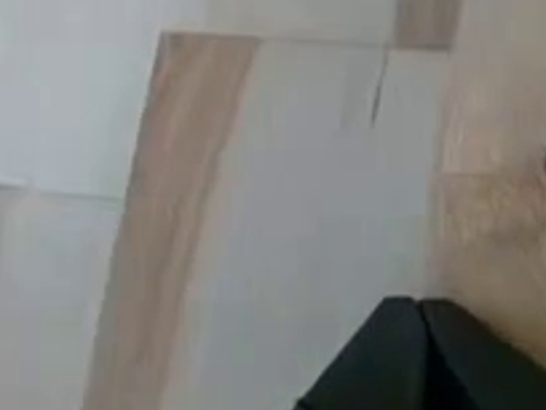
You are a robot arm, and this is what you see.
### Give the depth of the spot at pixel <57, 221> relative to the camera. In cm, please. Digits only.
11.5

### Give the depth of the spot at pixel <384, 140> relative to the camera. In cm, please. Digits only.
11.3

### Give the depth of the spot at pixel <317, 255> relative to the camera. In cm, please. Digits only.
11.1

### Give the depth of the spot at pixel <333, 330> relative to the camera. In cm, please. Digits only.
10.9

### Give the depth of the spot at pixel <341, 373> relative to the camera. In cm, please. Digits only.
8.2

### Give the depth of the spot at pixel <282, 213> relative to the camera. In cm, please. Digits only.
11.3

